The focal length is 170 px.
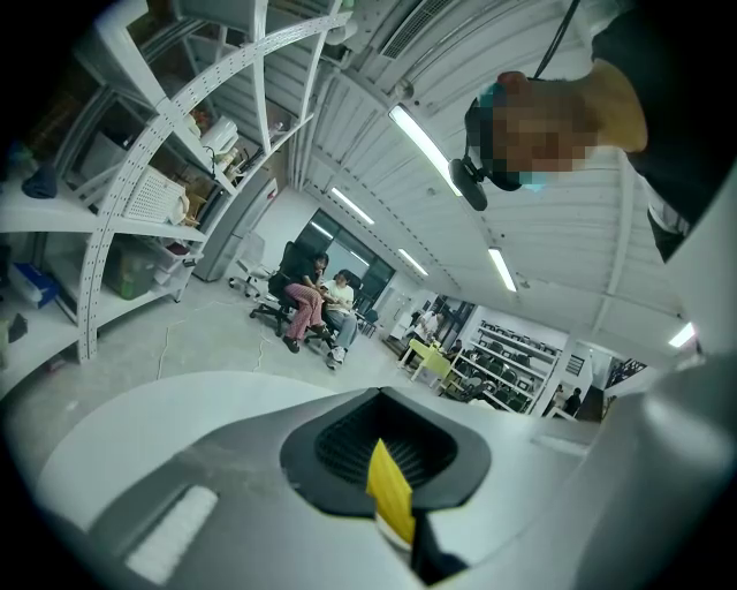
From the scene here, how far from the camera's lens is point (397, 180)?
2.430m

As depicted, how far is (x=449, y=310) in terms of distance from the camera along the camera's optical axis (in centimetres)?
426.2

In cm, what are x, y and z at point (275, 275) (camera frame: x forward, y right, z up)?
(175.5, -105.5, 25.4)

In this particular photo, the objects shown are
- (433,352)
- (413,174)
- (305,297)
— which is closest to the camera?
(305,297)

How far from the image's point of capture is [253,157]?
1158 mm

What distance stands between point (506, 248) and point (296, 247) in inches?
118.64

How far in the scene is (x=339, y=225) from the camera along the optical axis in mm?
4195

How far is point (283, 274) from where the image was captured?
166.9cm

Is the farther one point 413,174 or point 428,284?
point 428,284

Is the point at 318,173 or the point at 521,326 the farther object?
the point at 521,326

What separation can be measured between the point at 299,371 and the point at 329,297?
0.945 meters

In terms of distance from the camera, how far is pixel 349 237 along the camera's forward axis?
424.8 centimetres

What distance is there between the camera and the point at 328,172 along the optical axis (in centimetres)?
309.3

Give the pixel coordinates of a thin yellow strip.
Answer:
(389, 490)

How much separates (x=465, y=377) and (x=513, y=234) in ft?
8.975

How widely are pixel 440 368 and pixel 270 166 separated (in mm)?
4865

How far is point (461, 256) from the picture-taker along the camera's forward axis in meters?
3.306

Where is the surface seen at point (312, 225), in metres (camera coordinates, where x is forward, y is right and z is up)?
(3.958, -1.461, 1.817)
